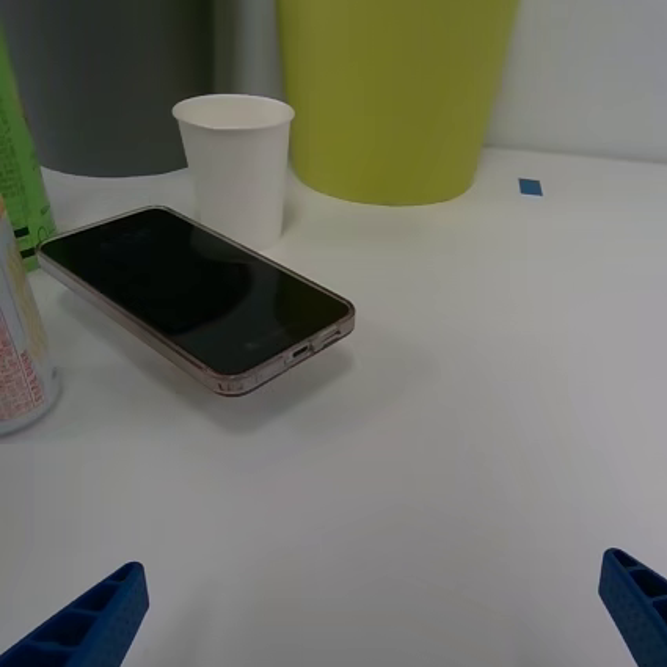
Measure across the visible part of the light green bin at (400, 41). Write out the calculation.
True span: about 16.7 cm
Opposite edges: (280, 49), (507, 49)
Apparent span = 507 - 280 = 227 px
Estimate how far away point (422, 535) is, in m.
0.236
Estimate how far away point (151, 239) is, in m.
0.327
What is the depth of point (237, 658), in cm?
19.3
